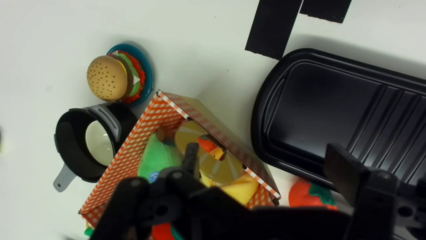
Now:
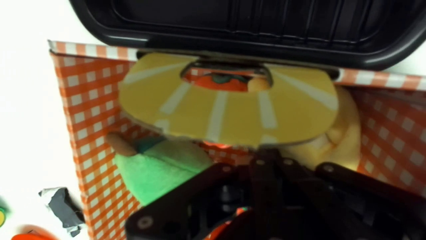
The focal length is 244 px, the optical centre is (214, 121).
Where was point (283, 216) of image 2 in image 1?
on the gripper
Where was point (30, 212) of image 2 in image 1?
hidden
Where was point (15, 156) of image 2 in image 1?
hidden
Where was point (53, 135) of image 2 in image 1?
hidden
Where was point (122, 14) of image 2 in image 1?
[272, 143]
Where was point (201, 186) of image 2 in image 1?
on the gripper
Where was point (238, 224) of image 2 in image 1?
on the gripper
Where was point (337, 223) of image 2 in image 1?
on the gripper
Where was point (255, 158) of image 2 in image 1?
on the gripper
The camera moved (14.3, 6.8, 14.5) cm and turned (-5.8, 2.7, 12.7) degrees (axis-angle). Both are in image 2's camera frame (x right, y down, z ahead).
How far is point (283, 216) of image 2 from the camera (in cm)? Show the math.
In image 1: it moves with the camera, so can't triangulate
Depth by eye ≈ 8.2 cm
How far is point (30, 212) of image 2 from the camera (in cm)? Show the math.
In image 1: hidden, so can't triangulate
Depth by eye ≈ 36.5 cm
